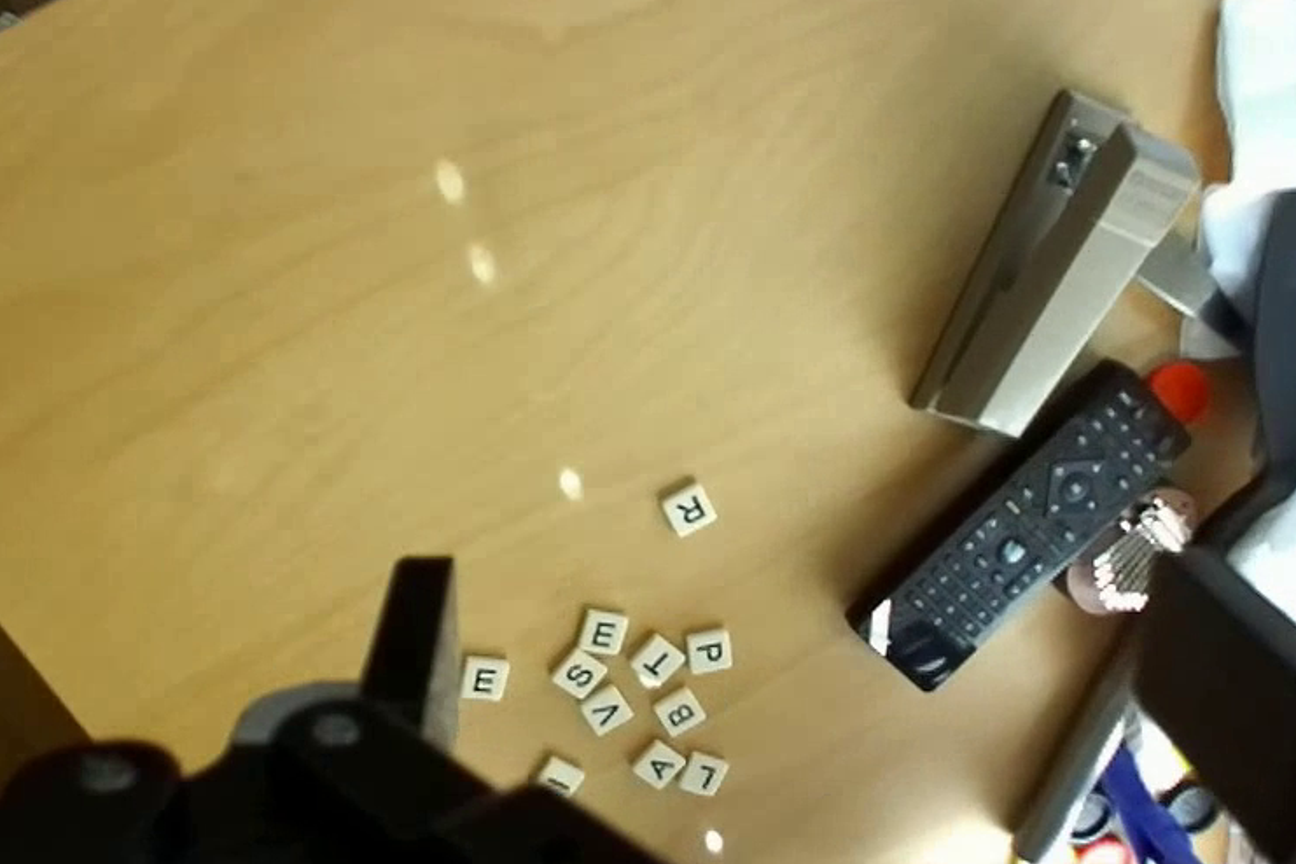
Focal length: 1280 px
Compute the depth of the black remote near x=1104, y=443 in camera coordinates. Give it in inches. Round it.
22 in

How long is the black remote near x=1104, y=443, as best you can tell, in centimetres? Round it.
16 cm

